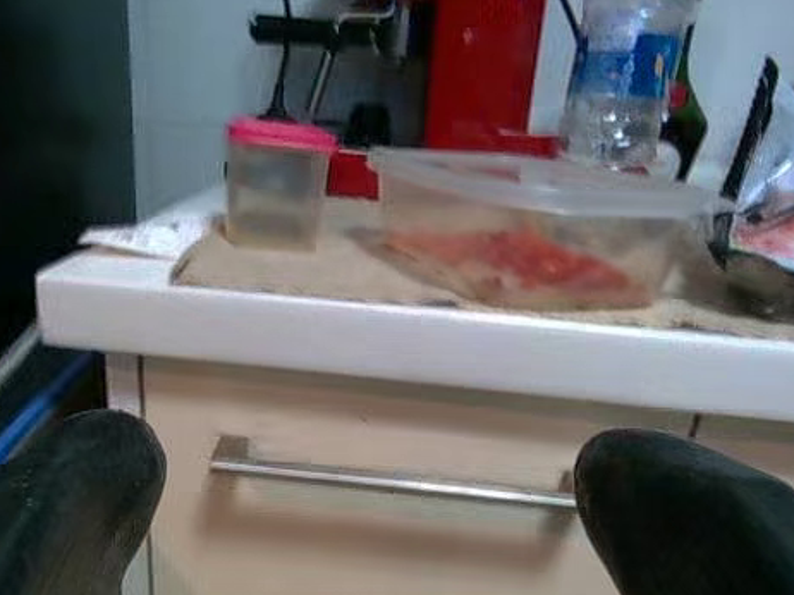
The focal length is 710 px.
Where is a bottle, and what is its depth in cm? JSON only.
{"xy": [638, 11], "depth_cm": 43.9}
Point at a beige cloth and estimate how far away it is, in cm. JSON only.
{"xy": [351, 265], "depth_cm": 38.5}
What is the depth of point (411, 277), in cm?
36.8
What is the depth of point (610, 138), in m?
0.472
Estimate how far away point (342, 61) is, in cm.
76.2
